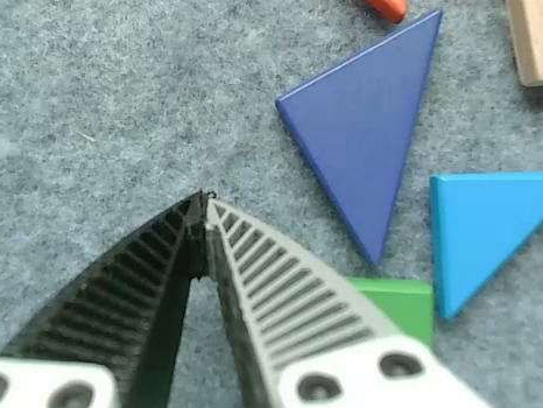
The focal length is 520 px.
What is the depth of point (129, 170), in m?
0.140
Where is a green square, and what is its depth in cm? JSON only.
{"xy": [406, 300], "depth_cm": 12.2}
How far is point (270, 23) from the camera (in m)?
0.141
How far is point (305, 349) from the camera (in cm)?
7.8
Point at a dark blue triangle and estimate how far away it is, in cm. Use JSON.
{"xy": [348, 118], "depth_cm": 12.8}
